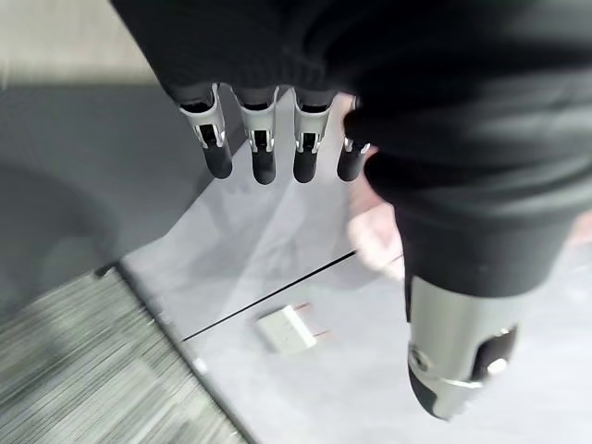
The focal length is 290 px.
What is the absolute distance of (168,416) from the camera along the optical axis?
0.618 m

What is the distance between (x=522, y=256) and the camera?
6.9 cm

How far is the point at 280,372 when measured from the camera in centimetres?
61.5

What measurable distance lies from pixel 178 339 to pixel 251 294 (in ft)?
0.891

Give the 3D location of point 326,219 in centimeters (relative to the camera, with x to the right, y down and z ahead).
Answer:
(3.5, -2.8, 42.1)

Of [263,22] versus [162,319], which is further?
[162,319]

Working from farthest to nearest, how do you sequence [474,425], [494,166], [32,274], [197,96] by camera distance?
[474,425]
[32,274]
[197,96]
[494,166]

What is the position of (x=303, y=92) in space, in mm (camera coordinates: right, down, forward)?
(1, -58, 117)

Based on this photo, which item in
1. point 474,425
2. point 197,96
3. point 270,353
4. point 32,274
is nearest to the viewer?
point 197,96

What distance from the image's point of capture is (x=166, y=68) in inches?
3.10

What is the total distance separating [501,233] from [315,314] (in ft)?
1.507

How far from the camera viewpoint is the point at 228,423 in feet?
2.278

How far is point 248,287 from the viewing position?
0.565m

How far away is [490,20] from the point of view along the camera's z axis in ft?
0.132

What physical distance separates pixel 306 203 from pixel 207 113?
1.026 feet

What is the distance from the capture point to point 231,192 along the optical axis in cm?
49.2

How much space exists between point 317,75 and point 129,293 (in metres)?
0.740

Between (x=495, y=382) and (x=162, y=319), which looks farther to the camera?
(x=162, y=319)

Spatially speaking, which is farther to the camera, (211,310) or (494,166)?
(211,310)

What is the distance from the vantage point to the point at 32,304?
546mm

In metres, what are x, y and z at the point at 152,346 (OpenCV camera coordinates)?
(-0.337, 0.242, 0.654)

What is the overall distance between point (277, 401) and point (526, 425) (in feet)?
1.539

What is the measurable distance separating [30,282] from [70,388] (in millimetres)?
340
